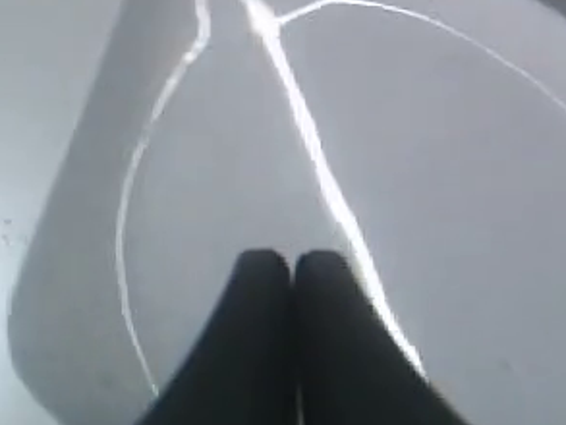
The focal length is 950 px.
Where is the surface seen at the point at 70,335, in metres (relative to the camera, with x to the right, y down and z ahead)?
(-0.086, 0.049, 0.401)

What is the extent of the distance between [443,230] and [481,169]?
23 millimetres

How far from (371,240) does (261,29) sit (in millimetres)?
81

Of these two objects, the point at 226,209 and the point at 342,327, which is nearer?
the point at 342,327

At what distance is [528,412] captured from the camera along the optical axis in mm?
302

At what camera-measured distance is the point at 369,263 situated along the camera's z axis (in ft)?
1.06

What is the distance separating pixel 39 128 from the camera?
39.4 cm

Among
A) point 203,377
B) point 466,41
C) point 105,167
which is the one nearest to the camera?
point 203,377

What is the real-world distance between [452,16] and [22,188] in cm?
19.8

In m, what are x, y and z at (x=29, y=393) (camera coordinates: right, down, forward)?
(-0.106, 0.075, 0.417)

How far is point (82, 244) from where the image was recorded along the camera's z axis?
1.280 feet

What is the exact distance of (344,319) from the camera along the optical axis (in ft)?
0.37

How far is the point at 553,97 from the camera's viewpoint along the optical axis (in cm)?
28.3

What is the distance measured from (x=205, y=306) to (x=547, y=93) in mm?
147

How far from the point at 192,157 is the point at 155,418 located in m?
0.26

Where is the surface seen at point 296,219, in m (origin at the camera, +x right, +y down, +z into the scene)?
(0.004, 0.003, 0.335)

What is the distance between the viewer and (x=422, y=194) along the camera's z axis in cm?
30.9

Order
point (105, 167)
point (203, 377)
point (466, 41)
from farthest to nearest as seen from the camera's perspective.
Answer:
point (105, 167), point (466, 41), point (203, 377)

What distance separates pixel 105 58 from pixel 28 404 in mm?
151

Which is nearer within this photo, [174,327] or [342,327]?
[342,327]

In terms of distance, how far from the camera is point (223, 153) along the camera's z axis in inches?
13.67

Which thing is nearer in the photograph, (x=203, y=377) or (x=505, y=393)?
(x=203, y=377)

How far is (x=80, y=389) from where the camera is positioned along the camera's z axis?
0.40m
